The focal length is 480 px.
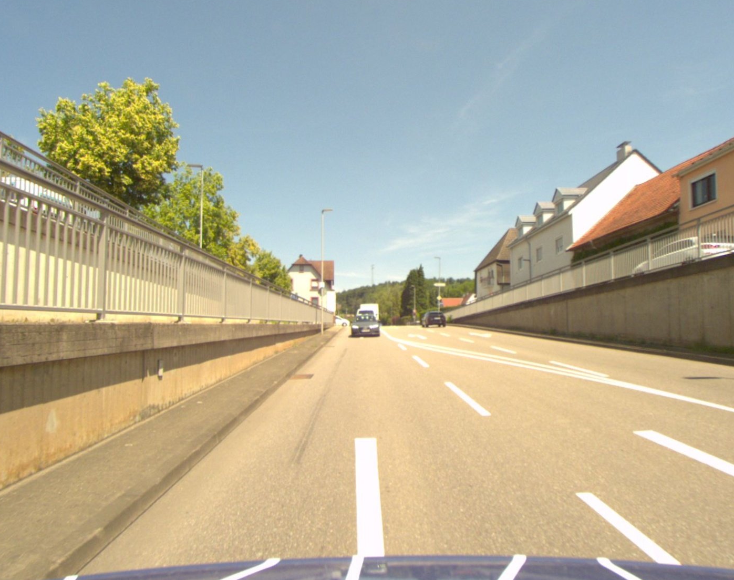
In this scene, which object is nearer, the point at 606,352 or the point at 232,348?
the point at 232,348

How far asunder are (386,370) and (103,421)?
28.9 feet

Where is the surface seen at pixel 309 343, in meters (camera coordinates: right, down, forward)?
(-2.80, 2.58, 22.59)

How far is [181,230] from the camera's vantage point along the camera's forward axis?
99.6ft

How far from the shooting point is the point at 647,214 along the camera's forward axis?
28773mm

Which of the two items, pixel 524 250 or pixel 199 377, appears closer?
pixel 199 377

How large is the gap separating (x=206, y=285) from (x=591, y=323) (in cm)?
1708

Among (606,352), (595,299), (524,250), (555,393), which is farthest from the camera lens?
(524,250)

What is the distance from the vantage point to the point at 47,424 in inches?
166

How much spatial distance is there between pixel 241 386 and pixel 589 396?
22.0 ft

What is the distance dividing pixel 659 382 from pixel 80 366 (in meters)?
10.3

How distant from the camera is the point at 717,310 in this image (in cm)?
1331

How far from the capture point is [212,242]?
101ft

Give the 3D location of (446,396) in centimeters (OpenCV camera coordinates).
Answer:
(151, 205, 912)

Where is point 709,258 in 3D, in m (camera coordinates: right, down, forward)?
(10.91, -0.97, 15.57)

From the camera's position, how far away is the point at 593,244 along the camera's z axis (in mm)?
33198

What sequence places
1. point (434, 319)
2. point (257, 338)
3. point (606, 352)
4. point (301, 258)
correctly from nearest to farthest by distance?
point (257, 338) < point (606, 352) < point (434, 319) < point (301, 258)

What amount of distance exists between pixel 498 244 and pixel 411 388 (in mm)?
52348

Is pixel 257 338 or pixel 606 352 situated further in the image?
pixel 606 352

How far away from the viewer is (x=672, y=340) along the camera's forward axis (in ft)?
49.5

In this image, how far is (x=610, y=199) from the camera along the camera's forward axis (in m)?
37.4

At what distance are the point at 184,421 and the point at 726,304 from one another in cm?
1384

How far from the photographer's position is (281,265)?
55.7 meters
